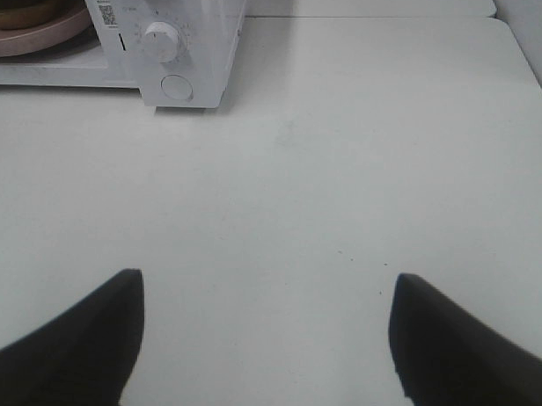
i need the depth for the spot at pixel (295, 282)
0.395 m
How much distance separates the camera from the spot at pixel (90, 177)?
0.485 m
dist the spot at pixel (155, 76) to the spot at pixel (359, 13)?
0.352 m
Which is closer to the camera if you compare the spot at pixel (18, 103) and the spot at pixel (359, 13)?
The spot at pixel (18, 103)
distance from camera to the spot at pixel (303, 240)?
0.421 m
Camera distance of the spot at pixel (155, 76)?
0.498 m
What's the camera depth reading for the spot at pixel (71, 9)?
0.574 m
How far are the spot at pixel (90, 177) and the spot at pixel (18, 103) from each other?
0.186 m
